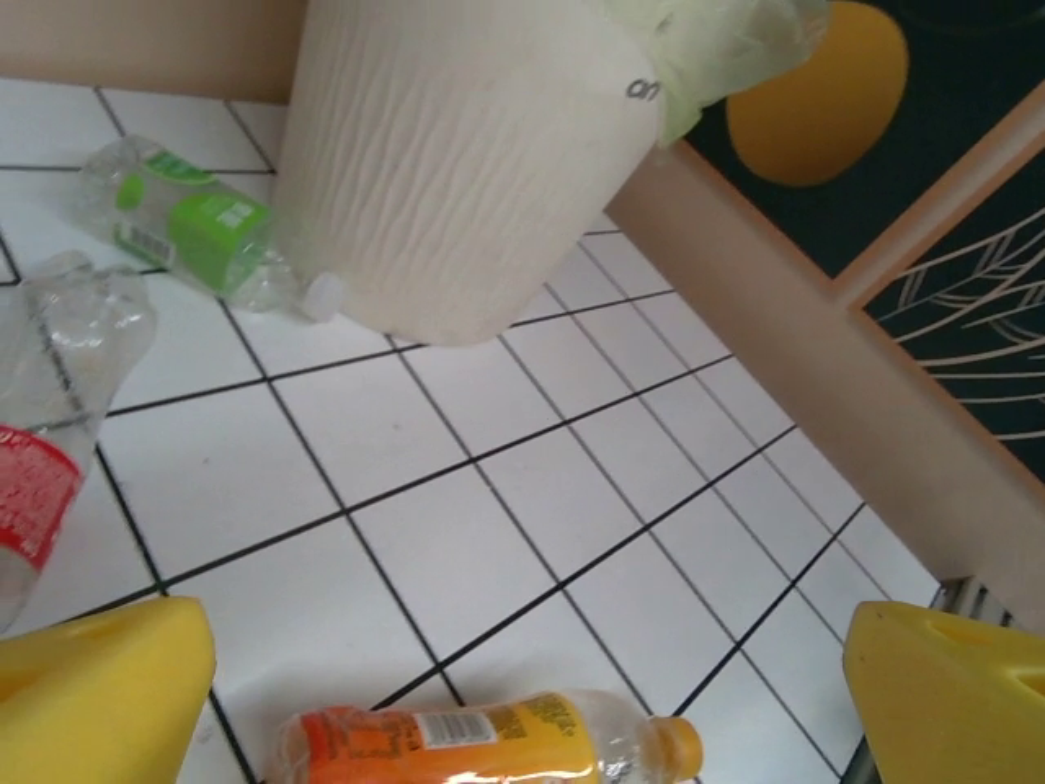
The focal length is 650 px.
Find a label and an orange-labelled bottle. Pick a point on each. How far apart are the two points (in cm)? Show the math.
Label: at (41, 481), depth ≈ 25.2 cm
Orange-labelled bottle: at (552, 735), depth ≈ 27.7 cm
Offset across the image ≈ 23.2 cm
Depth offset = 27.7 − 25.2 = 2.5 cm
Distance = √(offset across the image² + depth offset²) = √(23.2² + 2.5²) = 23.3 cm
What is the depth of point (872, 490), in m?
0.706
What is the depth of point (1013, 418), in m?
0.608
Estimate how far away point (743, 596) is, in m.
0.478
